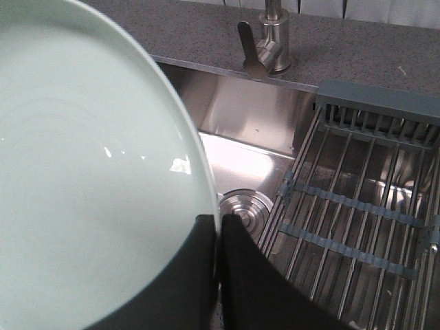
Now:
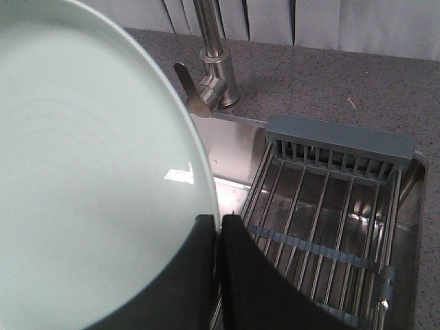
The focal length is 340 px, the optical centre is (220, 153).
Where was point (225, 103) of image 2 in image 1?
[277, 68]
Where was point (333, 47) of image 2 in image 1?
[383, 21]
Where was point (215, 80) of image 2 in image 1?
[271, 42]
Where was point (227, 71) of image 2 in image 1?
[283, 36]
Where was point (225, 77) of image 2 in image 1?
[280, 41]
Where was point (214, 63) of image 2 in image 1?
[272, 26]
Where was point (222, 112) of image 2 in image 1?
[273, 77]
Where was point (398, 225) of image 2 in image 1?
out of view
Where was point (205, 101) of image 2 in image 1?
[263, 61]
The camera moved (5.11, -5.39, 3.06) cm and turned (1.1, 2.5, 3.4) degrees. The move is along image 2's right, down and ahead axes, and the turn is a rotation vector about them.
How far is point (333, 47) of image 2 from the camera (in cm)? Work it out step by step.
Match in image 1: (383, 21)
Lens distortion: small
Corrected for the turn = (383, 21) rotated by (-1.1, -2.5, -3.4) degrees = (356, 22)
Parallax in y = 22 - 47 = -25 px
Pixels from centre = 22 - 153 = -131 px
Depth = (focal length × move down - pixels from centre × move ahead) / parallax = (340 × (-5.39) - (-131) × 3.06) / (-25) = (-1832.6 - (-400.86)) / (-25) = -1431.74 / (-25) = 57.3 cm
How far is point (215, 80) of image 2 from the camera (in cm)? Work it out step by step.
Match in image 1: (271, 42)
Lens distortion: small
Corrected for the turn = (271, 42) rotated by (-1.1, -2.5, -3.4) degrees = (249, 47)
Parallax in x = 249 - 215 = 34 px
Pixels from centre = 249 - 220 = 29 px
Depth = (focal length × move right - pixels from centre × move ahead) / parallax = (340 × 5.11 - 29 × 3.06) / 34 = (1737.4 - 88.74) / 34 = 1648.66 / 34 = 48.5 cm
